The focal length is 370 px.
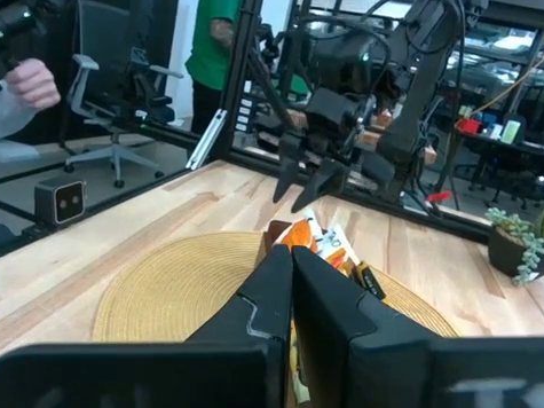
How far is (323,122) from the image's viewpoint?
0.436 meters

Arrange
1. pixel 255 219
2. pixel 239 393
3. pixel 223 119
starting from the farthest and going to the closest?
pixel 223 119 → pixel 255 219 → pixel 239 393

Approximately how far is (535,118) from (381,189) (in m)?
4.169

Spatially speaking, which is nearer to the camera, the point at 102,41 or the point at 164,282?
the point at 164,282

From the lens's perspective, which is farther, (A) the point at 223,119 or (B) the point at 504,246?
(A) the point at 223,119

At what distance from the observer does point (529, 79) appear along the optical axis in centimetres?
376.7

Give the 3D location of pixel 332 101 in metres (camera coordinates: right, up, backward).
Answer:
(0.068, 0.115, -0.420)

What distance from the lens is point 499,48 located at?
3.910 m

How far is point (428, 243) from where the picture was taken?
2.112 ft

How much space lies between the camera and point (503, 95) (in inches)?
148.96

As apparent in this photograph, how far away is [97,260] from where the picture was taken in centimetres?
38.6

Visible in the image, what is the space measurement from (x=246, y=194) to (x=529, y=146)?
3836 millimetres

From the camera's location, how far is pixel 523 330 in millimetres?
455

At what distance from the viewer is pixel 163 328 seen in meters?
0.318

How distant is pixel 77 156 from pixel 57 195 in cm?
263.7

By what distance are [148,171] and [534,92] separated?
12.462 ft

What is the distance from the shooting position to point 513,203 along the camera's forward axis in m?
3.588

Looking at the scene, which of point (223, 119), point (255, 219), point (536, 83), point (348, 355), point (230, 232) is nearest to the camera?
point (348, 355)

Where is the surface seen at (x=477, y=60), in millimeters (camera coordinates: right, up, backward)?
(2166, 1521, -3966)

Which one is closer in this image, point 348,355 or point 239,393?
point 239,393

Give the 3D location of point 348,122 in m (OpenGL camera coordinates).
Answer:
(0.086, 0.093, -0.424)

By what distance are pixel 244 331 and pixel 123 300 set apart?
0.317 m

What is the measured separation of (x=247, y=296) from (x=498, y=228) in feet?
2.119
